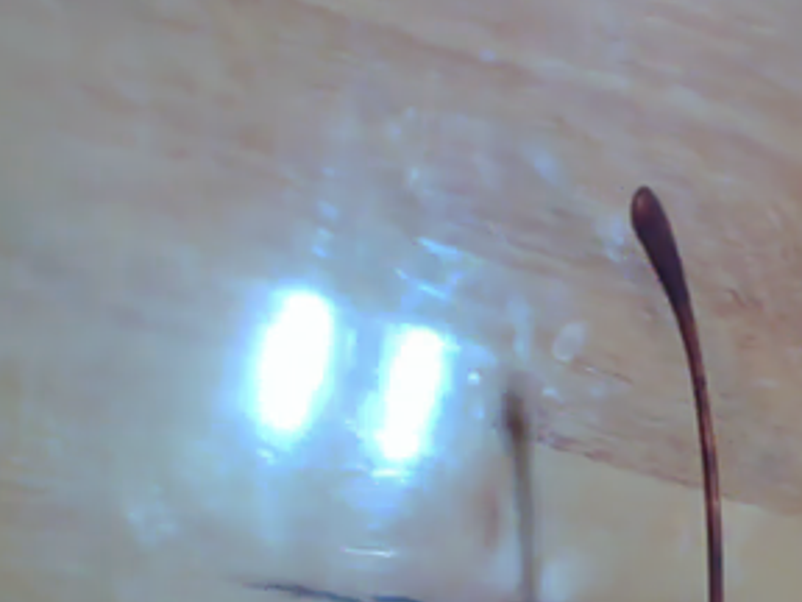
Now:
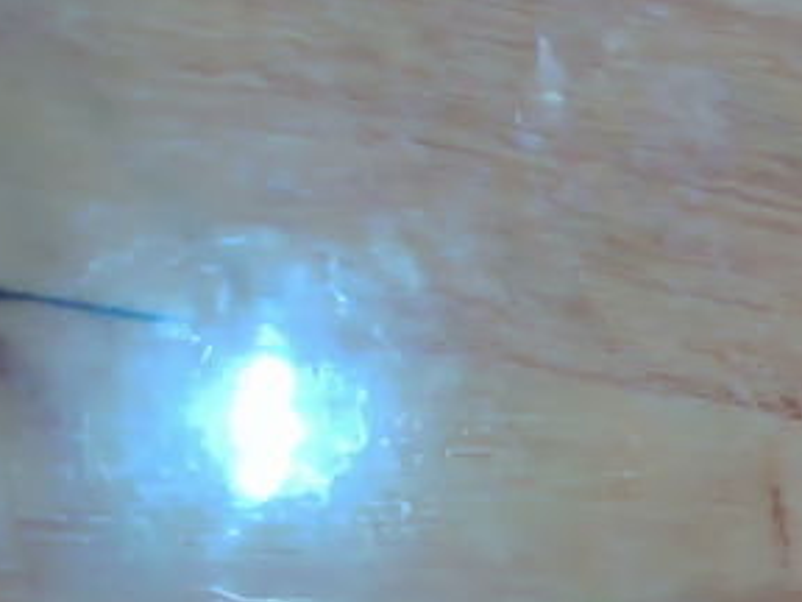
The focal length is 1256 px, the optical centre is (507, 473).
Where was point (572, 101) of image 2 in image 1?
[360, 140]
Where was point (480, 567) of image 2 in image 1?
[212, 529]
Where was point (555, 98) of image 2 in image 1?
[345, 136]
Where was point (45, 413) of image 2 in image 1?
out of view
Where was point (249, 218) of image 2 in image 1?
[57, 210]
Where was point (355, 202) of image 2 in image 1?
[151, 206]
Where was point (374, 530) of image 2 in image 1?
[123, 485]
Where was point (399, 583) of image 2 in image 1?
[138, 533]
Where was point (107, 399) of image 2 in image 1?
out of view
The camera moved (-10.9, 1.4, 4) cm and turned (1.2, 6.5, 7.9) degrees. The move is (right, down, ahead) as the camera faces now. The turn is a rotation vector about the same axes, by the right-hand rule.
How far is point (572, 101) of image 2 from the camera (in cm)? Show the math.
Same point in image 1: (360, 140)
Lens distortion: small
Corrected for the turn = (360, 140) rotated by (-1.2, -6.5, -7.9) degrees = (171, 195)
Disparity in x = 171 - 572 = -401 px
Pixels from centre = 171 - 507 = -336 px
Depth = (focal length × move right - pixels from centre × move ahead) / disparity = (1256 × (-10.9) - (-336) × 4) / (-401) = (-13690.4 - (-1344)) / (-401) = -12346.4 / (-401) = 30.8 cm
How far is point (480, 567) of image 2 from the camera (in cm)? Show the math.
Same point in image 1: (212, 529)
Lens distortion: small
Corrected for the turn = (212, 529) rotated by (-1.2, -6.5, -7.9) degrees = (70, 609)
Disparity in x = 70 - 480 = -410 px
Pixels from centre = 70 - 507 = -437 px
Depth = (focal length × move right - pixels from centre × move ahead) / disparity = (1256 × (-10.9) - (-437) × 4) / (-410) = (-13690.4 - (-1748)) / (-410) = -11942.4 / (-410) = 29.1 cm
